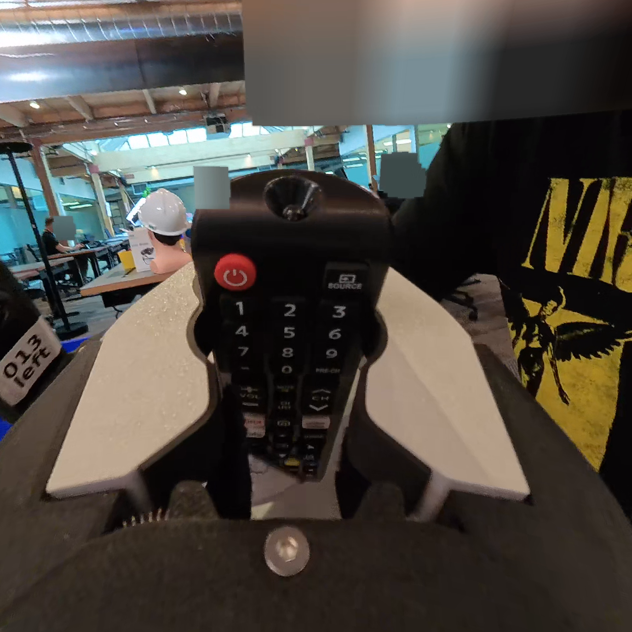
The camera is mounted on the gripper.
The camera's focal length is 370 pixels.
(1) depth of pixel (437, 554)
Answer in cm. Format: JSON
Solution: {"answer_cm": 5.2}
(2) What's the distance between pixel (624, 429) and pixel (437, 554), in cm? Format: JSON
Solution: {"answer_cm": 29.2}
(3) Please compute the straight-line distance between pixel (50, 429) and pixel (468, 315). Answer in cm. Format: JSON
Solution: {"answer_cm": 307.1}
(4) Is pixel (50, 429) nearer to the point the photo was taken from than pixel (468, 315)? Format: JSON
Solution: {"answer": true}
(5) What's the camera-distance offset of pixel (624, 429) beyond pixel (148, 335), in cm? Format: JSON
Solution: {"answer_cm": 18.2}
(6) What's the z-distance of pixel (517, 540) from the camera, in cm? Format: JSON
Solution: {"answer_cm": 5.8}
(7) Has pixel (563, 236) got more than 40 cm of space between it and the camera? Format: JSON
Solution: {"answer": false}
